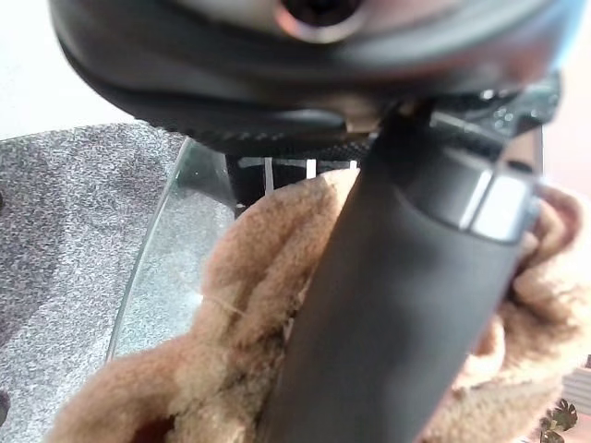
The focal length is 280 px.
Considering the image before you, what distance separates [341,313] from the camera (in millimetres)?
65

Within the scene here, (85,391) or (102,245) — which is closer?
(85,391)

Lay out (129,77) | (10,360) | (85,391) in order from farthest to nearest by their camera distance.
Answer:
(10,360), (85,391), (129,77)

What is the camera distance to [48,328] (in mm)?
438

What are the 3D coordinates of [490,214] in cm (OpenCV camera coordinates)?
(3.4, -0.3, 5.3)

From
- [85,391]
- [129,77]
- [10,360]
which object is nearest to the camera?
[129,77]

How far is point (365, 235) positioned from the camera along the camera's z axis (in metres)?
0.061

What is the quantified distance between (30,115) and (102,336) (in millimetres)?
370

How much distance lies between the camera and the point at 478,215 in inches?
2.09

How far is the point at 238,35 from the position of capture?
0.145 feet

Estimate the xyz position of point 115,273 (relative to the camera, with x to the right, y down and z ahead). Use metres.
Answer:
(-0.354, 0.078, 0.509)

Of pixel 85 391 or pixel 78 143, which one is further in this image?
pixel 78 143

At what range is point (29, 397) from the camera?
41.5 cm

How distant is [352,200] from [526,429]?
0.075 metres

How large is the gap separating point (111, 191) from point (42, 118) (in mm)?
137

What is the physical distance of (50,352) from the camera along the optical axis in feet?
1.440

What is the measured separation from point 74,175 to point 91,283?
183mm

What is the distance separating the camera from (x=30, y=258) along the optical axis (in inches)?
16.54

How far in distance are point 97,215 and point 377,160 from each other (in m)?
0.569

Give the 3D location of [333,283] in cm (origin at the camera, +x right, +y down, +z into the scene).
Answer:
(0.6, 1.2, 6.6)

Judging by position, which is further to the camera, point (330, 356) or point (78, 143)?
point (78, 143)

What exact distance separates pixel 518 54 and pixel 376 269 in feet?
0.145

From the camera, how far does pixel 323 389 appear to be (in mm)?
67
